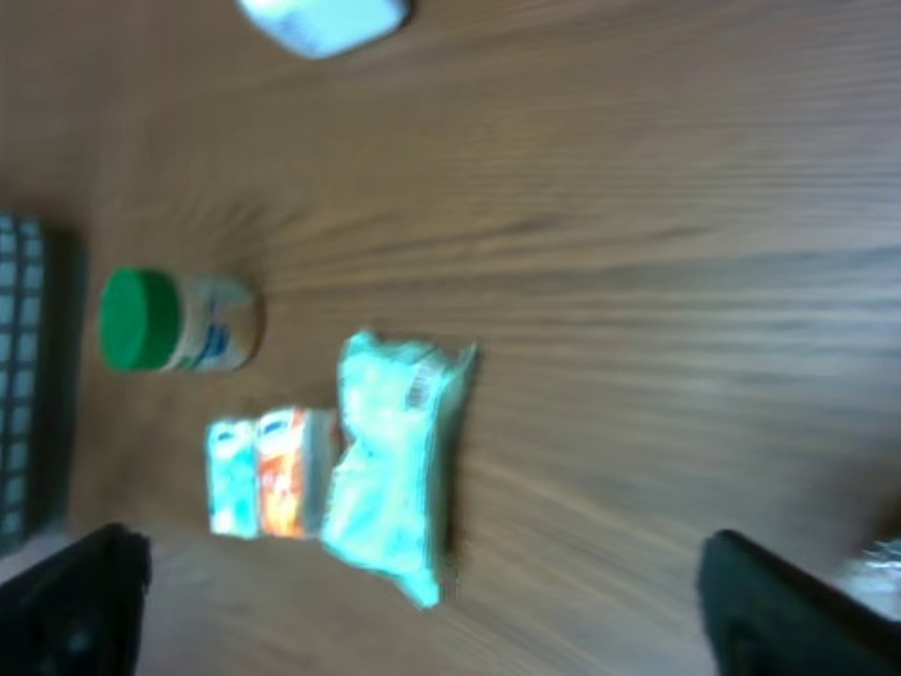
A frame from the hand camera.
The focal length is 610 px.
The arm's lateral step to align the jaws with the jar near (x=181, y=322) is 6.3 inches left.
Only counting the approach direction, the jar near (x=181, y=322) is forward of the fingertip plane by 10.7 inches.
